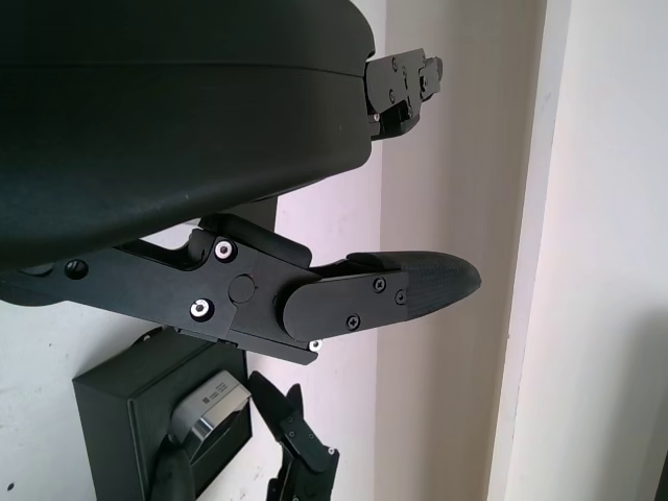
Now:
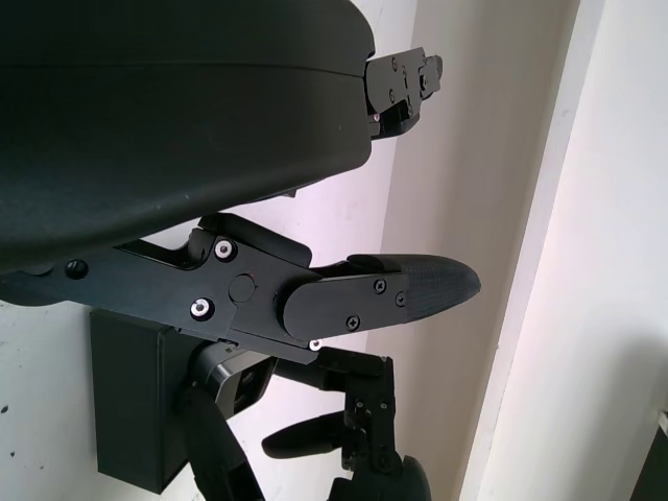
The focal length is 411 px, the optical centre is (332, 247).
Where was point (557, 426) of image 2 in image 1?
[578, 409]
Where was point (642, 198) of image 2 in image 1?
[636, 174]
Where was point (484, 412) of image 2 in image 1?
[503, 403]
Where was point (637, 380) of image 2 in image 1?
[652, 356]
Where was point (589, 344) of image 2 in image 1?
[600, 325]
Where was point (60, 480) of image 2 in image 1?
out of view
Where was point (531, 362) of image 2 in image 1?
[544, 348]
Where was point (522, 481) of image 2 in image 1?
[549, 466]
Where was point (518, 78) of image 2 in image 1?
[497, 70]
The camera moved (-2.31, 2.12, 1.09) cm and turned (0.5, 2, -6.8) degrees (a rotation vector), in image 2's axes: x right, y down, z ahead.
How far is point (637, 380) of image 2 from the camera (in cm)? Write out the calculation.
Match in image 1: (652, 356)
Lens distortion: small
With the camera's turn undone = (652, 356) rotated by (-0.5, -2, 6.8) degrees = (616, 393)
Disparity in x = 616 − 637 = -21 px
Pixels from centre = 616 − 332 = 284 px
Depth = (focal length × move right − pixels from centre × move ahead) / disparity = (411 × (-2.31) − 284 × 1.09) / (-21) = (-949.41 − 309.56) / (-21) = -1258.97 / (-21) = 60.0 cm
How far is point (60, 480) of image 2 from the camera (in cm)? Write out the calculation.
Match in image 1: out of view, so can't triangulate
Depth by eye ≈ 18.0 cm
